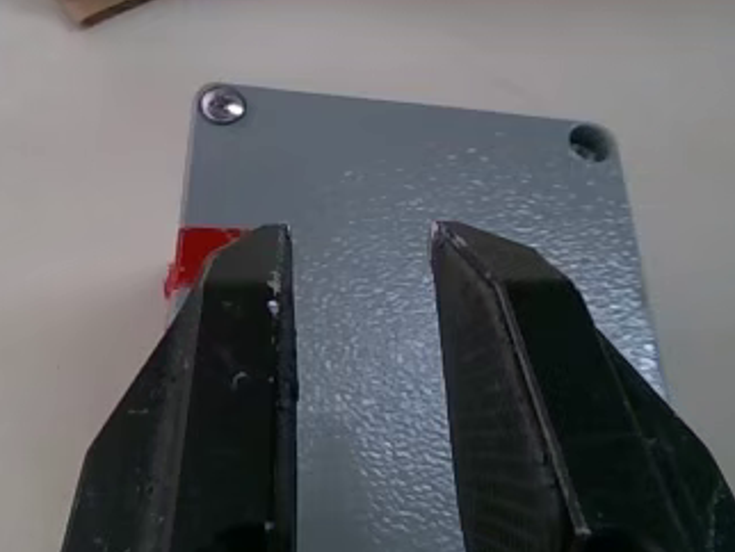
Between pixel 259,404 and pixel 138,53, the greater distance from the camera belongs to pixel 138,53.
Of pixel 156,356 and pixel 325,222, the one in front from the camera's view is pixel 156,356.
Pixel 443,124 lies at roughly 0.154 metres from the camera.
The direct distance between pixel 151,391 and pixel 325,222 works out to 0.073 metres.
